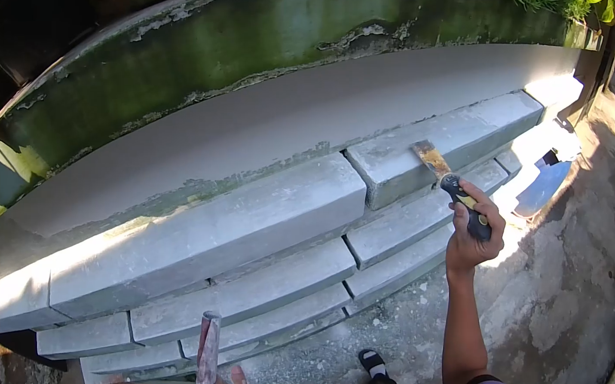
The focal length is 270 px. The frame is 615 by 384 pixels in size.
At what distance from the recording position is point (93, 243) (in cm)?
33.7

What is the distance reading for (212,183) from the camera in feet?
1.190

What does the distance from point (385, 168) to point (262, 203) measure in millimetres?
188

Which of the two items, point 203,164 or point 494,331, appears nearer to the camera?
point 203,164

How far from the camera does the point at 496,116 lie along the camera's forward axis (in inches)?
17.58

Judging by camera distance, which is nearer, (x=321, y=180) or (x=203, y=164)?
(x=203, y=164)

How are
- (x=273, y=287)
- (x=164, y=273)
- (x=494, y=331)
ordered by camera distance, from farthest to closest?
(x=494, y=331), (x=273, y=287), (x=164, y=273)

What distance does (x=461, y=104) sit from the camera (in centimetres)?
47.1

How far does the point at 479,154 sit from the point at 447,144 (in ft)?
0.412

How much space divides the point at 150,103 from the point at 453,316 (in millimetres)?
471

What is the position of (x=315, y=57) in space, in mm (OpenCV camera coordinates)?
(6, -105, 189)

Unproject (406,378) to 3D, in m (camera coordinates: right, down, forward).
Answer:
(0.548, 1.068, 1.150)

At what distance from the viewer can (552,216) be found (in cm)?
164.0

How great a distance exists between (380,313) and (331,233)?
3.536ft

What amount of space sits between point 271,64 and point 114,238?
14.66 inches

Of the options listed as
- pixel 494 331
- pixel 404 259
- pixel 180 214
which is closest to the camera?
pixel 180 214

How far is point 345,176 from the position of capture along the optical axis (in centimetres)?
38.6

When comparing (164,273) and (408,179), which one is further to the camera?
(408,179)

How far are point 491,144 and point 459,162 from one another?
0.369 feet

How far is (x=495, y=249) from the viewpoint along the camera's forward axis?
255 millimetres

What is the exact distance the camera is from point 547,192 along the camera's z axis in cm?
130.5

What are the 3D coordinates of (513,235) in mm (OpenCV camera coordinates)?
(1626, 363, 1601)

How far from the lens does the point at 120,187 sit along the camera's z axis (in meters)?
0.308
